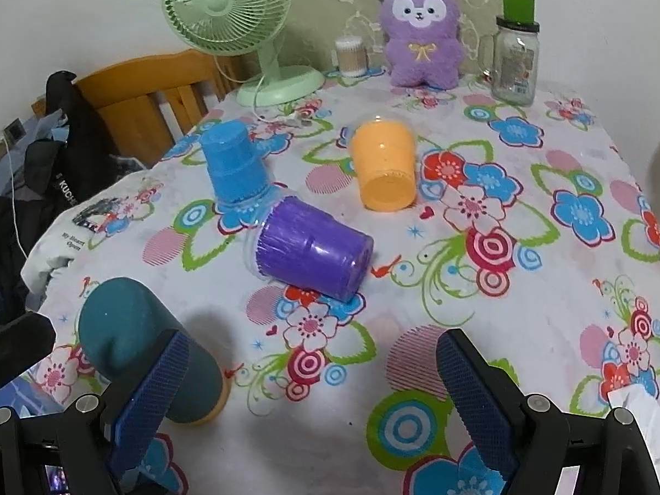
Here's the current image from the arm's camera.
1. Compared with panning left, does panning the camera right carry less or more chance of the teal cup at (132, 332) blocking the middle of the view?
less
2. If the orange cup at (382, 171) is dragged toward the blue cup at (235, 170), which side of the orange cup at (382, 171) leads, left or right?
left
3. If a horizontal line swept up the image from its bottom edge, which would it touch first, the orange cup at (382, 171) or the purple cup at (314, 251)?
the purple cup
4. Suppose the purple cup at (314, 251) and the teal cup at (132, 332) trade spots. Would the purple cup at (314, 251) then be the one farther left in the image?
yes
